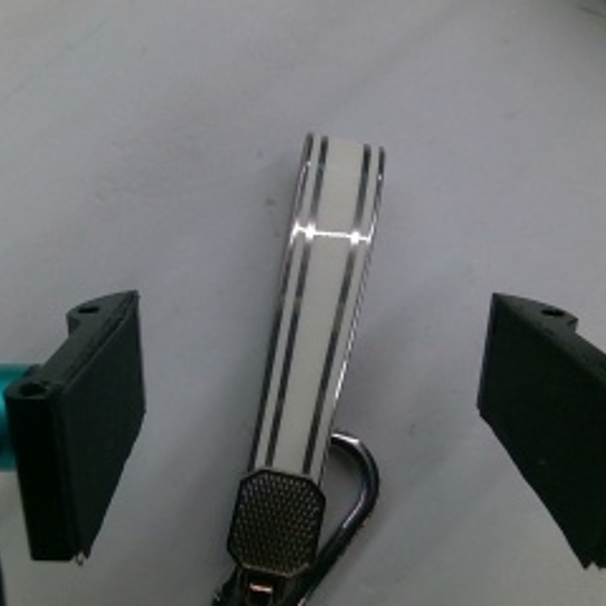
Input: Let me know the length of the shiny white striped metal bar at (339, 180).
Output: 7.2 cm
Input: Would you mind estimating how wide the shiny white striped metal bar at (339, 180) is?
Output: 1.6 cm
